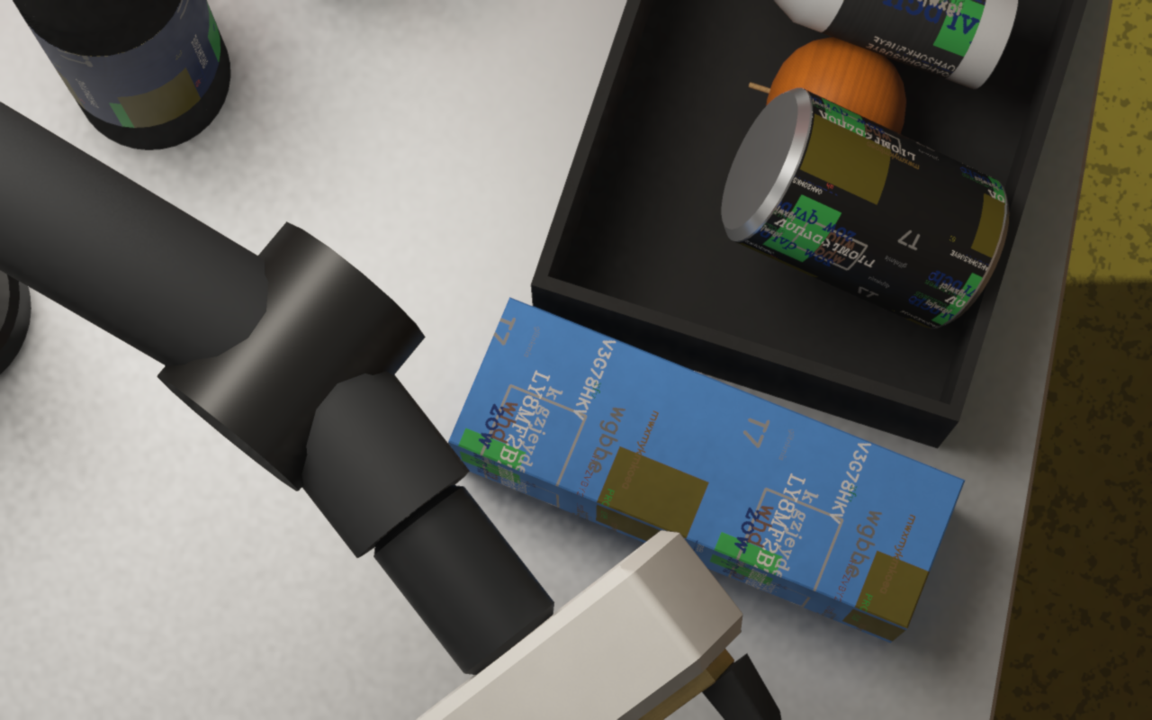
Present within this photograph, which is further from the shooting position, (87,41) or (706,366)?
(706,366)

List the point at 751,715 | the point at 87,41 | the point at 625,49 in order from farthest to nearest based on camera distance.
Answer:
the point at 625,49, the point at 87,41, the point at 751,715

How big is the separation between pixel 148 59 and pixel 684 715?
0.38 meters

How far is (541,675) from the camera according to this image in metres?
0.93

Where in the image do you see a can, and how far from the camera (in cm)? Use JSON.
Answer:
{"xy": [865, 209], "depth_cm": 119.5}

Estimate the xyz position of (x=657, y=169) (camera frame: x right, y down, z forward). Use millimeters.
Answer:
(39, -91, 1317)

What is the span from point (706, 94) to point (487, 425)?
212mm

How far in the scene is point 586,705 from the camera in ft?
3.03

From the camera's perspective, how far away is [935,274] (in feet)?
3.97

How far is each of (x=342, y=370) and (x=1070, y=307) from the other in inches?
55.62

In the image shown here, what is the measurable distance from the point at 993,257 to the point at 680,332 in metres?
0.14

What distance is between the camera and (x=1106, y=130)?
7.528 feet

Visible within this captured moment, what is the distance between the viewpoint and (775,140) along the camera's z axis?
3.966 feet

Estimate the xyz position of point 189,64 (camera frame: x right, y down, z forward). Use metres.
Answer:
(-0.174, -0.133, 1.239)

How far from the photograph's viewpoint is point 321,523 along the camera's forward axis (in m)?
1.29

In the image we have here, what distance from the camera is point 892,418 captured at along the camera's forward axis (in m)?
1.26

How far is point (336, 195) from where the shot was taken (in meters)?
1.32

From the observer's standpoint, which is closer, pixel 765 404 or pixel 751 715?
pixel 751 715
